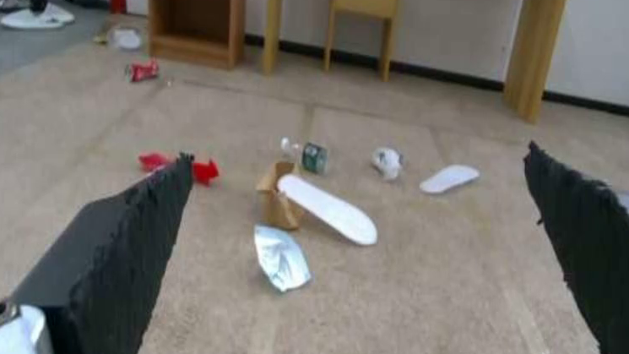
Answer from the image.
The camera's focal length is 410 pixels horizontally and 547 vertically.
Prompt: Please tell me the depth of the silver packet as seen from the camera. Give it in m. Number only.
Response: 0.885

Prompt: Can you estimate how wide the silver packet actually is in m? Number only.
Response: 0.097

